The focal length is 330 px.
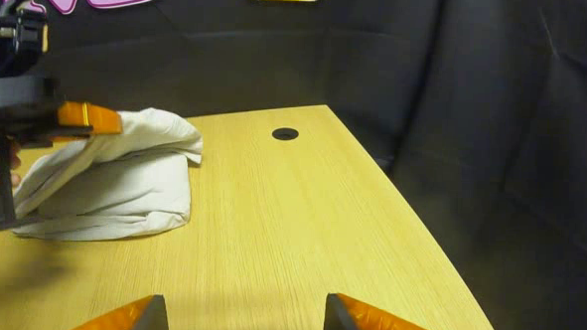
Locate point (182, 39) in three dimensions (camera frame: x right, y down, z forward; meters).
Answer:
(-0.216, -0.293, 0.575)

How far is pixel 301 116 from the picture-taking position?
0.758 meters

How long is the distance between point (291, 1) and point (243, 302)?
1.987ft

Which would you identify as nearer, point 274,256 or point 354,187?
point 274,256

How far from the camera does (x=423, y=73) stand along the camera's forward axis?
681 mm

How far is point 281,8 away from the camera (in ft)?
1.904

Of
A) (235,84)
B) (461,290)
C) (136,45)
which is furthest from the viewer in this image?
(235,84)

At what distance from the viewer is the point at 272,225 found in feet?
1.474

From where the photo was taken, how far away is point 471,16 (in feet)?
1.714

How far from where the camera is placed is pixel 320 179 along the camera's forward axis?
1.792 ft

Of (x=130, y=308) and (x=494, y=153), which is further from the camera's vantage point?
(x=494, y=153)

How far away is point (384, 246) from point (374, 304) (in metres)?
0.104

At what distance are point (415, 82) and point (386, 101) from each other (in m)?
0.093

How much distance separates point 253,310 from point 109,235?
0.247m

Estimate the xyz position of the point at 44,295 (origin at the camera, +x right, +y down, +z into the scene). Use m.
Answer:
(-0.319, 0.202, 0.292)

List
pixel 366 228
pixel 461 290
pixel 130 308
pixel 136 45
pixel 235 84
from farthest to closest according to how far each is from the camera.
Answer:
1. pixel 235 84
2. pixel 136 45
3. pixel 366 228
4. pixel 461 290
5. pixel 130 308

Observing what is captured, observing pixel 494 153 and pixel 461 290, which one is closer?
pixel 461 290

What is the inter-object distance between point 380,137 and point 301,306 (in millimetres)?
595

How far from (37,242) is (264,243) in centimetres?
36.6

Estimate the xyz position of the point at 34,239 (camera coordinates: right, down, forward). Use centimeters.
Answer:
(-41.0, 13.9, 37.6)

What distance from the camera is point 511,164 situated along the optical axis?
0.559 metres

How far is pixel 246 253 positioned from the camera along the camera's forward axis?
401mm

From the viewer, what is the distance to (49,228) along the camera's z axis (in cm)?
38.9
